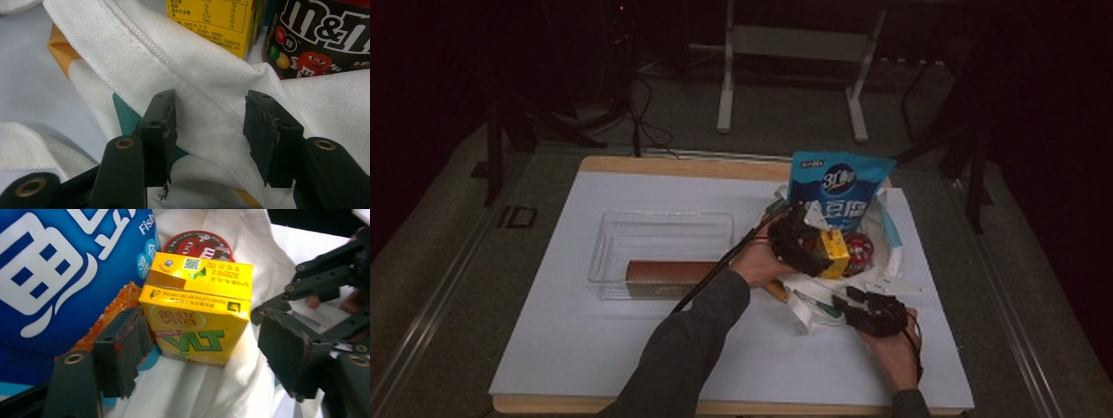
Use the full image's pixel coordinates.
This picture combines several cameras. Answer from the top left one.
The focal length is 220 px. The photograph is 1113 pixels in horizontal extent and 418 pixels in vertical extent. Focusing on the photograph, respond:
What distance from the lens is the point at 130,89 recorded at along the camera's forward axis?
0.346 ft

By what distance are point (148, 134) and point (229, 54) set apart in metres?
0.055

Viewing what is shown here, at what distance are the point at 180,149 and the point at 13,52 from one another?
15.7 cm

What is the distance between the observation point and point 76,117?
13.1 cm

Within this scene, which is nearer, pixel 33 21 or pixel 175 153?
pixel 175 153

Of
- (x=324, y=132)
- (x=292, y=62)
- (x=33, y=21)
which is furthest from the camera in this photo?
(x=33, y=21)

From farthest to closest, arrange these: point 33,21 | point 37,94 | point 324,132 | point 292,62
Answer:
point 33,21, point 37,94, point 292,62, point 324,132

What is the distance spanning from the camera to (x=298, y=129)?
0.062 metres

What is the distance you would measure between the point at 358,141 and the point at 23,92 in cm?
18.9

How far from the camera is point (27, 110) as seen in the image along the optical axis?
13.6 centimetres

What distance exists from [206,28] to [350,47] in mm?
67

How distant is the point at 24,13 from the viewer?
0.644 ft

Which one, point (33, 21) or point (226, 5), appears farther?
point (33, 21)

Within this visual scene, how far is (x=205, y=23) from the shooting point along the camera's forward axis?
11.3 centimetres

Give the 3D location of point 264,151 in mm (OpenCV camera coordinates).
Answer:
(26, 15, 71)

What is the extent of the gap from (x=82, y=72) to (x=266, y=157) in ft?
0.363

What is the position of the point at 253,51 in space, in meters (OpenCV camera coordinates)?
(0.048, -0.037, 0.150)

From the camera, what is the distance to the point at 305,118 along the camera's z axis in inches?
3.76

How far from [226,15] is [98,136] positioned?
0.308ft

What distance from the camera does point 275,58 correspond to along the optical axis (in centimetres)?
12.6

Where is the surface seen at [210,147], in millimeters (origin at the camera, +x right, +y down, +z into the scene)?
(12, 20, 102)

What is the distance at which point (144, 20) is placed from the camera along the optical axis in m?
0.099
